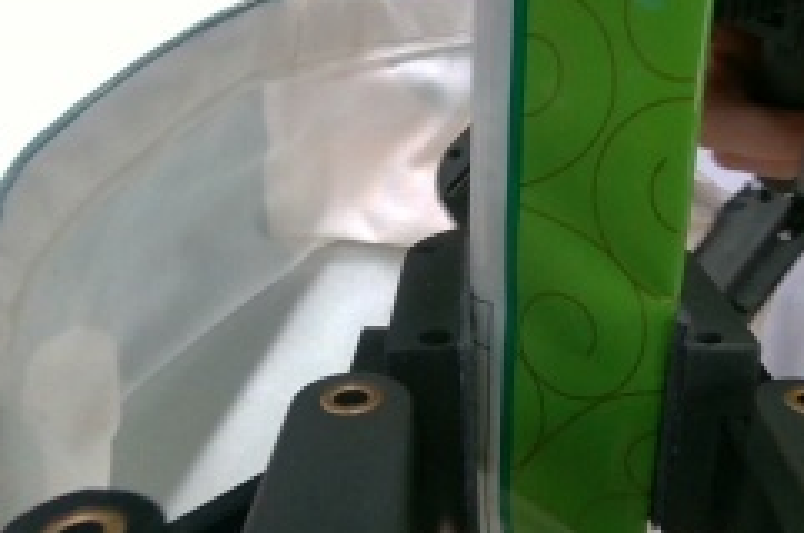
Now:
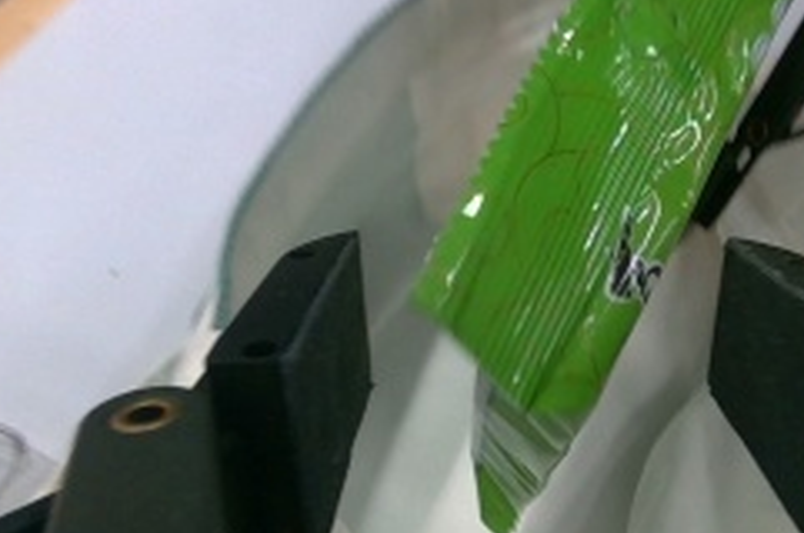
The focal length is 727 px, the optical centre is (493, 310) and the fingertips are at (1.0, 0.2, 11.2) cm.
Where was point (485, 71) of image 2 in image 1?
[345, 92]
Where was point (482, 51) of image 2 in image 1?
[342, 70]
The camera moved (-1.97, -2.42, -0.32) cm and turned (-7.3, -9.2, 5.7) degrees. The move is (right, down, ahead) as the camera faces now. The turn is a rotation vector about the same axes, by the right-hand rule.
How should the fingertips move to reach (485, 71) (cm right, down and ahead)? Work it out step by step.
Same point in image 1: (345, 92)
Lens distortion: small
Without the rotation = (345, 92) rotated by (7.3, 9.2, -5.7) degrees = (434, 3)
Shift in y = 3 - 71 = -68 px
Pixels from centre = 3 - 310 = -307 px
Depth = (focal length * move down - pixels from centre * move ahead) / shift = (727 * (-2.42) - (-307) * (-0.32)) / (-68) = (-1759.34 - 98.24) / (-68) = -1857.58 / (-68) = 27.3 cm
Right of the camera = (x - centre x) * depth / focal length = (485 - 493) * 27.3 / 727 = -0.3 cm
Down from the camera = (y - centre y) * depth / focal length = (71 - 310) * 27.3 / 727 = -9.0 cm
From the fingertips = (right, down, depth) - fingertips = (-0.3, -9.0, 27.3) - (1.0, 0.2, 11.2) = (-1.3, -9.2, 16.1) cm
Between the fingers? no
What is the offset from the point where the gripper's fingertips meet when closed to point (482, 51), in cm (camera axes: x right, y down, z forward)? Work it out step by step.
Same point in image 1: (342, 70)
Lens distortion: small
Without the rotation = (342, 70) rotated by (7.3, 9.2, -5.7) degrees = (428, -20)
Shift in y = -20 - 51 = -71 px
Pixels from centre = -20 - 310 = -330 px
Depth = (focal length * move down - pixels from centre * move ahead) / shift = (727 * (-2.42) - (-330) * (-0.32)) / (-71) = (-1759.34 - 105.6) / (-71) = -1864.94 / (-71) = 26.3 cm
Right of the camera = (x - centre x) * depth / focal length = (482 - 493) * 26.3 / 727 = -0.4 cm
Down from the camera = (y - centre y) * depth / focal length = (51 - 310) * 26.3 / 727 = -9.4 cm
From the fingertips = (right, down, depth) - fingertips = (-0.4, -9.4, 26.3) - (1.0, 0.2, 11.2) = (-1.4, -9.6, 15.1) cm
Between the fingers? no
